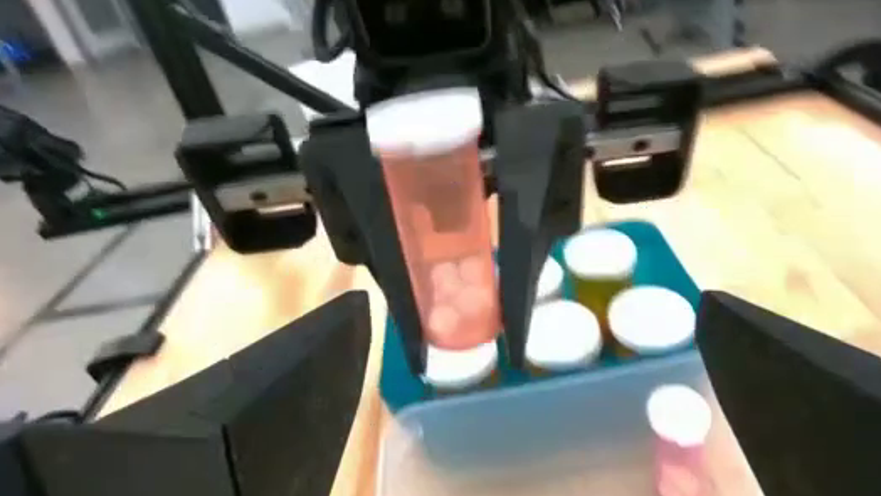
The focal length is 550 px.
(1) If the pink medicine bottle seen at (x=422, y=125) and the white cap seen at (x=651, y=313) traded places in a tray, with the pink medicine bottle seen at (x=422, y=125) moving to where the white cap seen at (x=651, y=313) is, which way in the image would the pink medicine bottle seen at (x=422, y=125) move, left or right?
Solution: Right
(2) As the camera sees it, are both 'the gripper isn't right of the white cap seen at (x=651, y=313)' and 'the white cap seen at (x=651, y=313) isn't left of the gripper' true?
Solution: Yes
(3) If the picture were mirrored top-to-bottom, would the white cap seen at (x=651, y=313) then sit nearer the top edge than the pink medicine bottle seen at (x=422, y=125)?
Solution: Yes
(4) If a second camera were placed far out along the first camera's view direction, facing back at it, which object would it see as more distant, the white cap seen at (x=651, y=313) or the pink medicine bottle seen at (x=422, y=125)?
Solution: The pink medicine bottle
